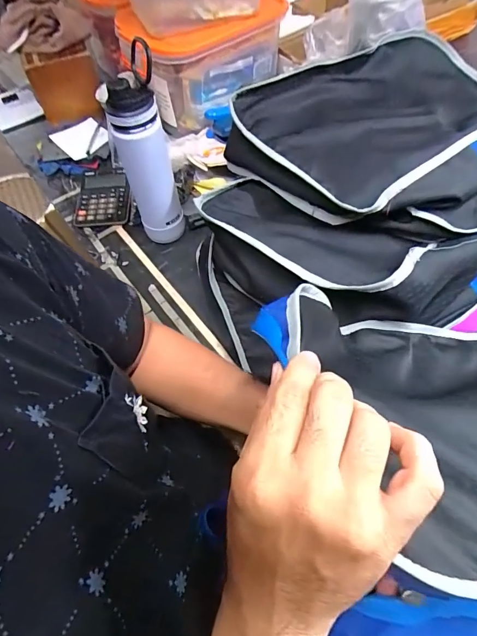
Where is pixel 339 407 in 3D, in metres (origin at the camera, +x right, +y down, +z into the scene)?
(0.050, 0.045, 0.190)

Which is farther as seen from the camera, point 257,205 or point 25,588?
point 257,205

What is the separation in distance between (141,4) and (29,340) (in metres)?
0.803

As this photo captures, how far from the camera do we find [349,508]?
173mm

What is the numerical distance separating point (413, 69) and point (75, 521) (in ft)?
2.598

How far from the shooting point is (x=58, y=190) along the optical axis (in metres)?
0.831

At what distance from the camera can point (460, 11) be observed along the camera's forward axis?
0.941 m

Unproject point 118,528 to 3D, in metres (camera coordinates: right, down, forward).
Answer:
(-0.089, 0.156, 0.284)

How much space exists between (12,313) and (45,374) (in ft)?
0.145

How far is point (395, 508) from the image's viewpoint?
17.9cm

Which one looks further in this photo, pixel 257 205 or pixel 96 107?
pixel 96 107

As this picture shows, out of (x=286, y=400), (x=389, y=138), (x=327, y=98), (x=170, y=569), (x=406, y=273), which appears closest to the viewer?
(x=286, y=400)

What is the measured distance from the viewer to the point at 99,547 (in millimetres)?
268

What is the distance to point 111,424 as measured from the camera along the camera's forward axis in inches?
11.22

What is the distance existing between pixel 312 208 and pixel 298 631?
44.6 cm

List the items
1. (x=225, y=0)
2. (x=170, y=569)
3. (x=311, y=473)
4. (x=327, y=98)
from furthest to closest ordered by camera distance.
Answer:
(x=225, y=0)
(x=327, y=98)
(x=170, y=569)
(x=311, y=473)

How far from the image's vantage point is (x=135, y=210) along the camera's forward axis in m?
0.757

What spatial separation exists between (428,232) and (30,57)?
89.1cm

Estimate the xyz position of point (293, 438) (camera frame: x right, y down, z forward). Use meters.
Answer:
(0.027, 0.059, 0.188)

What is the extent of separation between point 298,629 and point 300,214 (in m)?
0.440

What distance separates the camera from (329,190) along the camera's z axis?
1.580 feet

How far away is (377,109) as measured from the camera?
58.0 centimetres

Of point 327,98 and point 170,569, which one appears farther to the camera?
point 327,98
